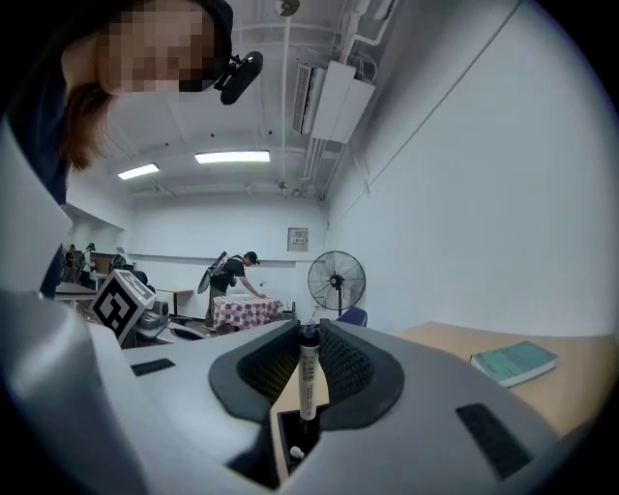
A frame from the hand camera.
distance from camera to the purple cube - purple cube not visible
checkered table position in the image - (x=242, y=309)
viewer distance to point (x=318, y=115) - 1.33 m
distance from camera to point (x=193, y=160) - 2.21 m
